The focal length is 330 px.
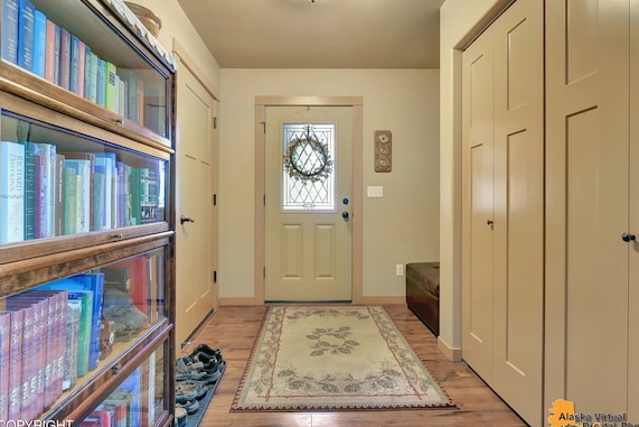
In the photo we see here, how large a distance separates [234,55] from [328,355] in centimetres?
262

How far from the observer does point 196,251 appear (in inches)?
103

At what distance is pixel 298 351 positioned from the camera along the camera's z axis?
7.39 feet

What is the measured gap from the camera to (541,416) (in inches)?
55.9

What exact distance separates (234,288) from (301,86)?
83.4 inches

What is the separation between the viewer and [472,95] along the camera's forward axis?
1.99m

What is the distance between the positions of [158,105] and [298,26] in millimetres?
1554

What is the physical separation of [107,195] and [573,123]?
1626 mm

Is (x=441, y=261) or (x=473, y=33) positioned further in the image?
(x=441, y=261)

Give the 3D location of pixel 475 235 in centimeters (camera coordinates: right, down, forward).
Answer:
(91, 13, 198)

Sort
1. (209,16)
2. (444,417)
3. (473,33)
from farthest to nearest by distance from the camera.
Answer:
(209,16) > (473,33) > (444,417)

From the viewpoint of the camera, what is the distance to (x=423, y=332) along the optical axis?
104 inches

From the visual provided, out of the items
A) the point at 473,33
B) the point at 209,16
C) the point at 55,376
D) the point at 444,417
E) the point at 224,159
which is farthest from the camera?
the point at 224,159

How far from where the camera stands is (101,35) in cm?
98

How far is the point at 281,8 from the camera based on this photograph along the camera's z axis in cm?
222

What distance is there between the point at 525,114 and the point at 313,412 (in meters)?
1.68

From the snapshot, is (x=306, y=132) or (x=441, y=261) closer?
(x=441, y=261)

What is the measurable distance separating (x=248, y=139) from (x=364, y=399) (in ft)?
8.15

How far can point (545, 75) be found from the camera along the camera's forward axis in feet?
4.50

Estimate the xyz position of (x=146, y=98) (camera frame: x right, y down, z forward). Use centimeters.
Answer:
(-69, -46, 129)

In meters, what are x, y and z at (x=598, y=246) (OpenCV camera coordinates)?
(0.93, 0.11, 1.13)

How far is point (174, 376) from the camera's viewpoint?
139 centimetres

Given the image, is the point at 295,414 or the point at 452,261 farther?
the point at 452,261
